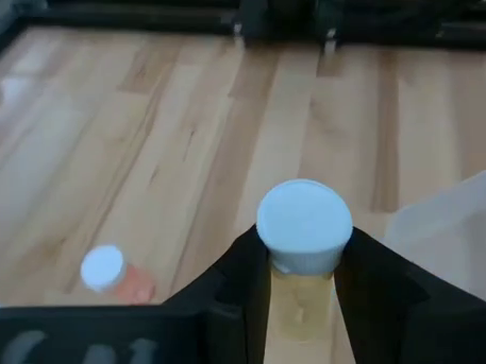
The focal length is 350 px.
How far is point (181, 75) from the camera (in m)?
0.393
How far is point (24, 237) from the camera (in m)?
0.293
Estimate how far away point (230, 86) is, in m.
0.377
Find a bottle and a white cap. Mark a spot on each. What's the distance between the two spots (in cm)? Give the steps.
Bottle: pixel (110, 275), depth ≈ 20.5 cm
White cap: pixel (303, 225), depth ≈ 9.0 cm
Offset across the image ≈ 11.4 cm
Depth offset = 20.5 - 9.0 = 11.5 cm
Distance = sqrt(offset across the image^2 + depth offset^2) = sqrt(11.4^2 + 11.5^2) = 16.2 cm
